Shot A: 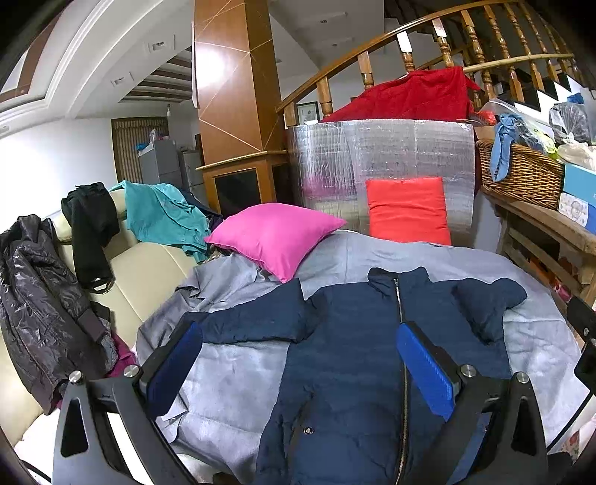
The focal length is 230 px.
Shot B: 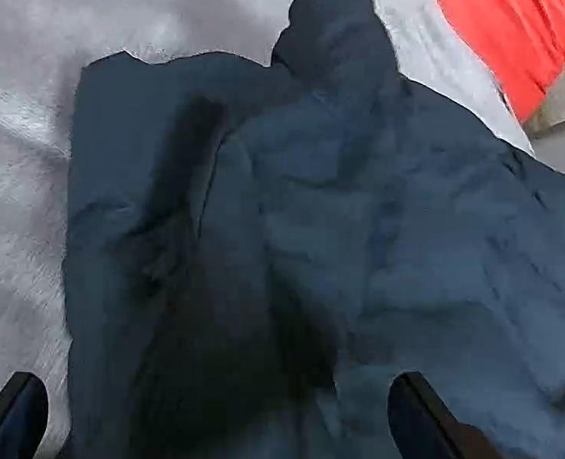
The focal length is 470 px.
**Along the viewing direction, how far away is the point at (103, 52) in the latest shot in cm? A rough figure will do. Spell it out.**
eighteen centimetres

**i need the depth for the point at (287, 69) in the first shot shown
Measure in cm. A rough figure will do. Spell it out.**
three hundred thirteen centimetres

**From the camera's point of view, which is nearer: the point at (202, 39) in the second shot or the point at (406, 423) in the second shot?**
the point at (406, 423) in the second shot

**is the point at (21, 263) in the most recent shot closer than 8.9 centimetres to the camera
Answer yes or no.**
no

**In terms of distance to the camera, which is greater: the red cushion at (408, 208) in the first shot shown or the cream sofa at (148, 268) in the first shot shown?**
the red cushion

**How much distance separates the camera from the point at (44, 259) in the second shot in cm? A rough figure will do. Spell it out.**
fourteen centimetres

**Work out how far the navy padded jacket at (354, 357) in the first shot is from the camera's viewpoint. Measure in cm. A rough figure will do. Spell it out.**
forty-one centimetres

